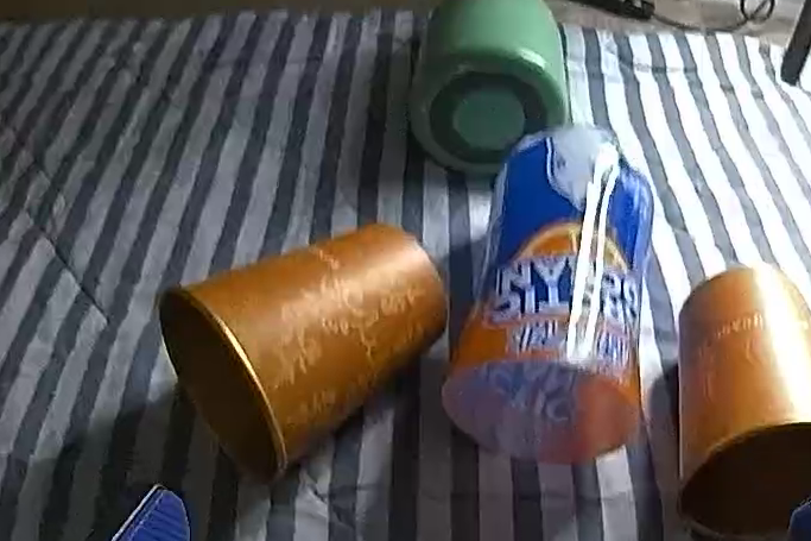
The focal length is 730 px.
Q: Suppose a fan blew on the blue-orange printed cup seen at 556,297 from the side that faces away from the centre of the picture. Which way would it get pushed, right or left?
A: left
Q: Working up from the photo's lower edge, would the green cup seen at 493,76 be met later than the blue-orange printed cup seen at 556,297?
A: yes
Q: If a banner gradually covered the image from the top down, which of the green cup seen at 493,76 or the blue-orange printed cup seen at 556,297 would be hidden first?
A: the green cup
